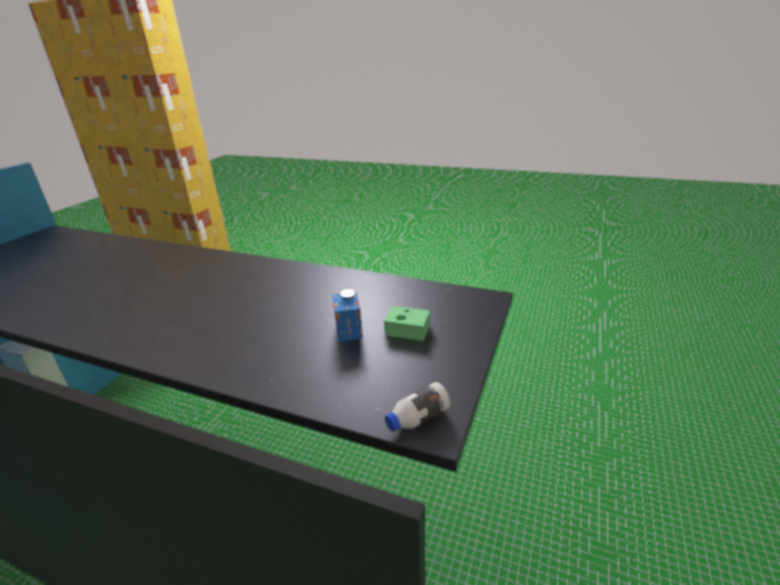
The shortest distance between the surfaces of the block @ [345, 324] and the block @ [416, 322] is 4.9 cm.
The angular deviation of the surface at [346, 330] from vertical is 0 degrees.
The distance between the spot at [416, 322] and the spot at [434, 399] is 25.2 cm.
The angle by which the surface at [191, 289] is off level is 0 degrees.
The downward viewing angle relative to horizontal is 29 degrees.
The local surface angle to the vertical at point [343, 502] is 0 degrees.
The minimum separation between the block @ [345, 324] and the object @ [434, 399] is 24.6 cm.
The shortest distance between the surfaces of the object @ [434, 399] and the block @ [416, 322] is 18.5 cm.
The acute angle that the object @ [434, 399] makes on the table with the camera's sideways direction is 35 degrees.
